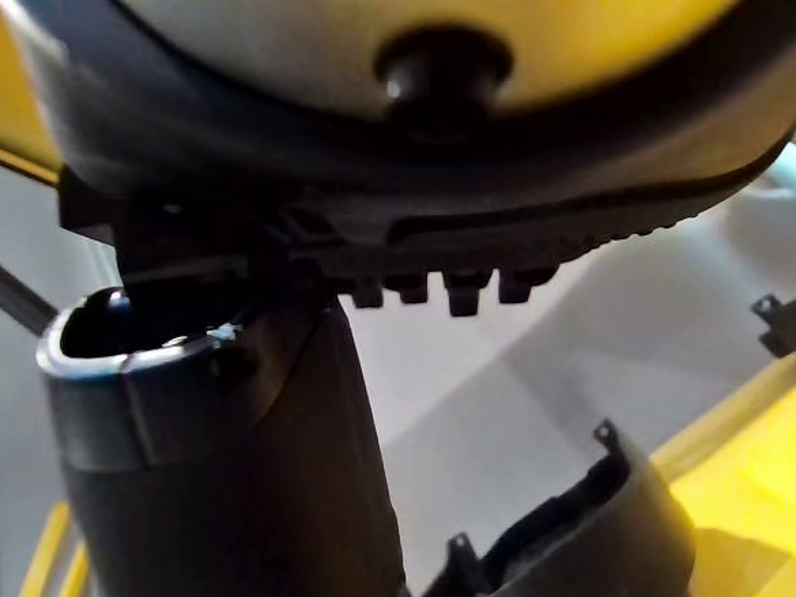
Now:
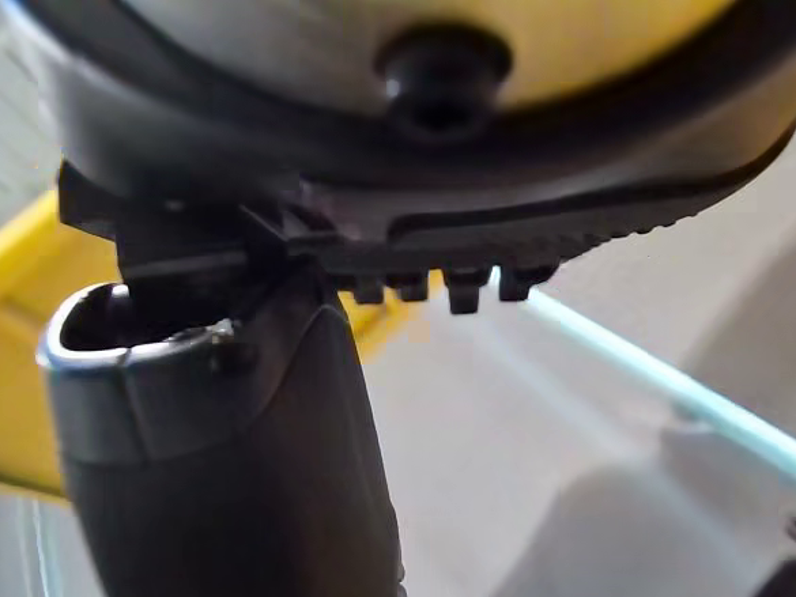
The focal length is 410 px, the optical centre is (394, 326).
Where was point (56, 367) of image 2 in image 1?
on the gripper
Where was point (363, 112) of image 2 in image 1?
moved
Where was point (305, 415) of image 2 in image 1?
on the gripper
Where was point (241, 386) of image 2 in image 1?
on the gripper
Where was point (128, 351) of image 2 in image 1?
on the gripper
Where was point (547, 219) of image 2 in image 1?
on the gripper
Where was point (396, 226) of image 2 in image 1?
on the gripper
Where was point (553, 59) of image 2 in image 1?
moved
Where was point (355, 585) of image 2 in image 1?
on the gripper
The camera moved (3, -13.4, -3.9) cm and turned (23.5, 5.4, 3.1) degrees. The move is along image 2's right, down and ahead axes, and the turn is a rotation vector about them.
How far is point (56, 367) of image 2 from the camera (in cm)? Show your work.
In image 1: it moves with the camera, so can't triangulate
Depth ≈ 6.1 cm
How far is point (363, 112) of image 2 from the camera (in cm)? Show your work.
In image 1: it moved, so can't triangulate
Depth ≈ 6.0 cm
